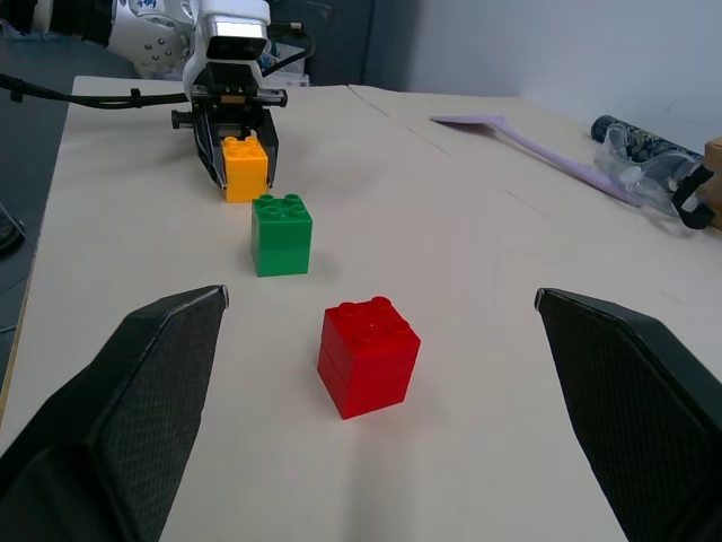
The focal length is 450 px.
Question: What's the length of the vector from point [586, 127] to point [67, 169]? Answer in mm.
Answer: 789

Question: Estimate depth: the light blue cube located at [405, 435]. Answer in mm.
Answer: not in this picture

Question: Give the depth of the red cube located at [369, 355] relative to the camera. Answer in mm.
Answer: 176

